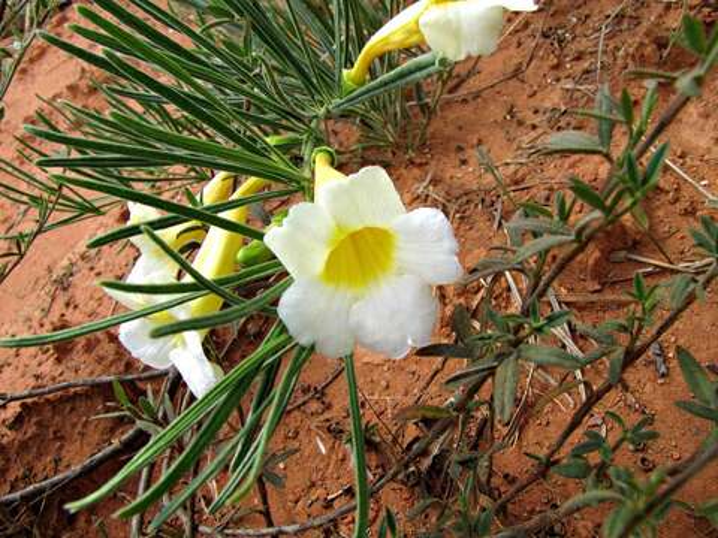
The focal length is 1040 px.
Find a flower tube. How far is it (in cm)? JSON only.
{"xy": [204, 305], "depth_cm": 27.4}
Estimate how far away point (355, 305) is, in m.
0.250
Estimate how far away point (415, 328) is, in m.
0.247
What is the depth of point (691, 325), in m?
0.321
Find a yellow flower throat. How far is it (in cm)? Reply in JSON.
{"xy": [361, 259], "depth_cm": 26.1}
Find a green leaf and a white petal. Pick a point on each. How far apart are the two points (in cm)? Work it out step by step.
Green leaf: pixel (186, 420), depth ≈ 24.6 cm
White petal: pixel (395, 317), depth ≈ 24.8 cm
Gap across the image ≈ 5.5 cm
Depth gap = 24.8 - 24.6 = 0.2 cm
Distance = sqrt(gap across the image^2 + depth gap^2) = sqrt(5.5^2 + 0.2^2) = 5.5 cm
